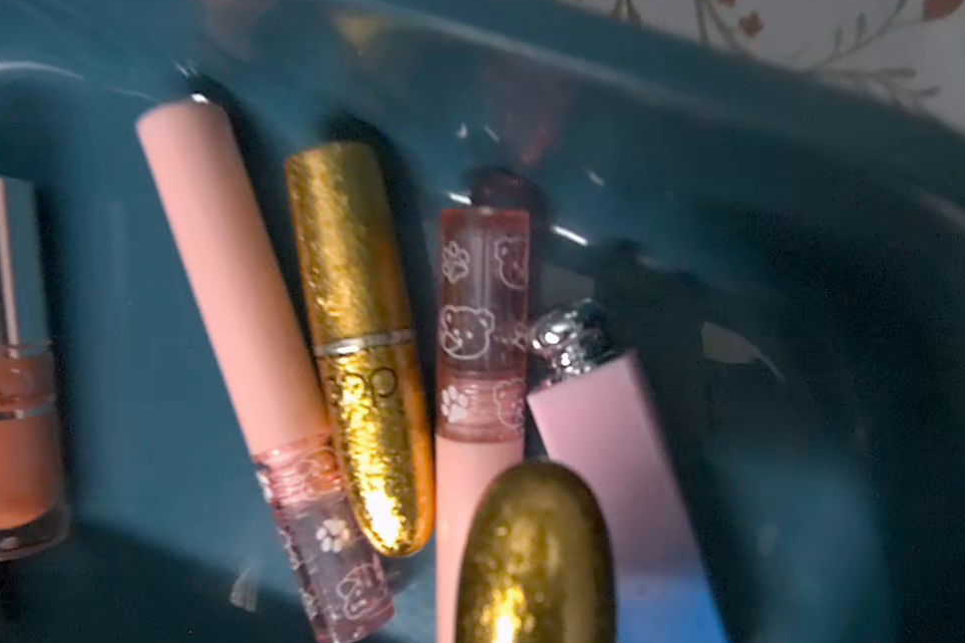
1. Want the pink gloss tube at pixel (186,136) farther from the image centre? Push it from which side, left or right?
Right
2. Treating the image as a 2D array with row 0 at the bottom, is the slim gold tube at pixel (366,368) in a lower-numbered row than the pink gloss tube at pixel (186,136)?
Yes
